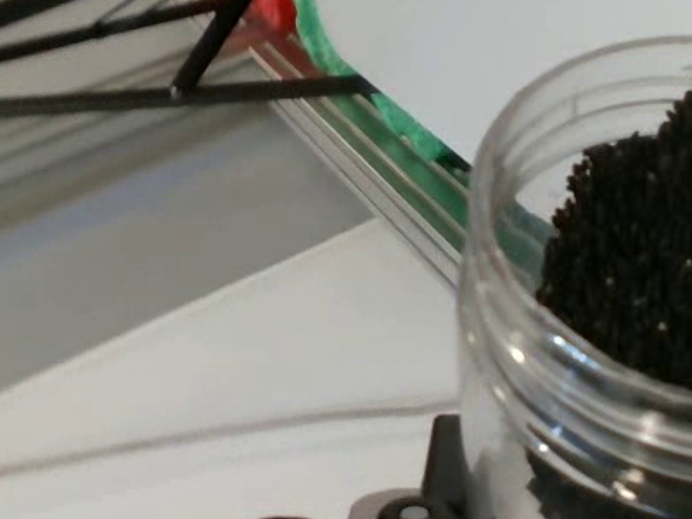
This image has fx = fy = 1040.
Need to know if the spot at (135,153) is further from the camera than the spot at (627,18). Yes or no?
yes
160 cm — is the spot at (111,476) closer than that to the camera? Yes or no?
yes
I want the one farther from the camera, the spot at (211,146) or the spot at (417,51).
the spot at (211,146)
